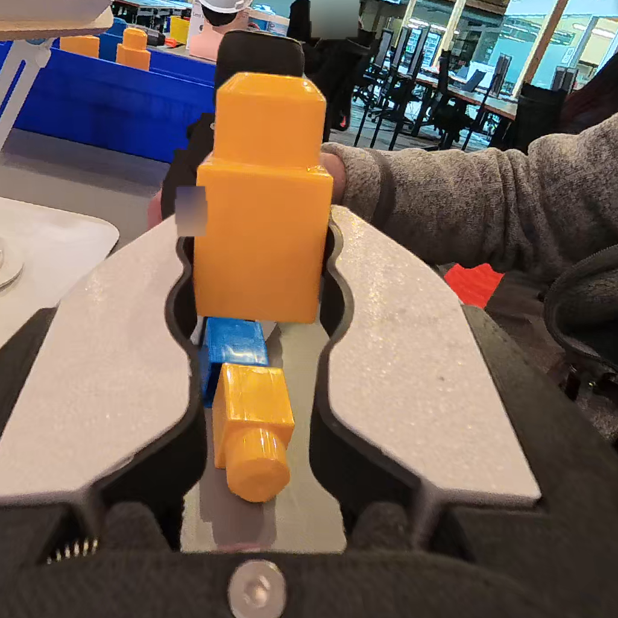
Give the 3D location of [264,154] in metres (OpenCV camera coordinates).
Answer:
(-0.011, -0.036, 0.109)

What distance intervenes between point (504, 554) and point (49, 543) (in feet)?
0.173

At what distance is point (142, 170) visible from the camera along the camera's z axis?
0.520 metres

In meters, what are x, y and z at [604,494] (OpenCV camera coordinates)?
(0.037, 0.023, 0.069)

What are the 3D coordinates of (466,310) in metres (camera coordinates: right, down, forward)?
(0.029, 0.000, 0.096)

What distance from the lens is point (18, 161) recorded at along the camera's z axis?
1.467ft

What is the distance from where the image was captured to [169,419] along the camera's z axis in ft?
0.234

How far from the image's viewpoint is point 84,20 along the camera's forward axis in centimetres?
28.2

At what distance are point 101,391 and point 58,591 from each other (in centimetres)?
3.0

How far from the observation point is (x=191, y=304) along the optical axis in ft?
0.337

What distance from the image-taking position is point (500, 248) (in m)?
0.466

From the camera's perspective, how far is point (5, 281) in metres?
0.279

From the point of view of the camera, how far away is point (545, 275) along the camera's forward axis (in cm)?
46.9

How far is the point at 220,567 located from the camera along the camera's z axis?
2.11 inches
